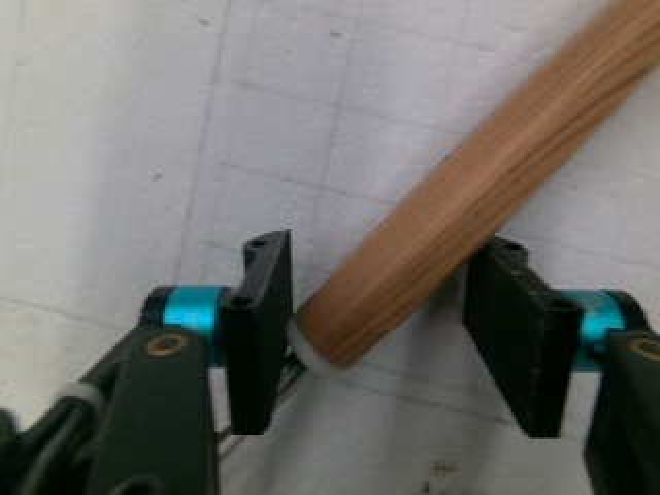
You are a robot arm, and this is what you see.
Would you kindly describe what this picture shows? A black robot gripper with blue-green parts has its jaws on either side of the end of a brown wood-grained rod, above a white surface marked with faint grid lines.
How far do you reckon the spot at x=265, y=178 is from the rod near x=479, y=186? Answer in a sentence. Going straight from the spot at x=265, y=178 to the rod near x=479, y=186 covers 4.8 centimetres.
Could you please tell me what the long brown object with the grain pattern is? A wooden-looking rod or handle
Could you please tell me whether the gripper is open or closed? It is open.
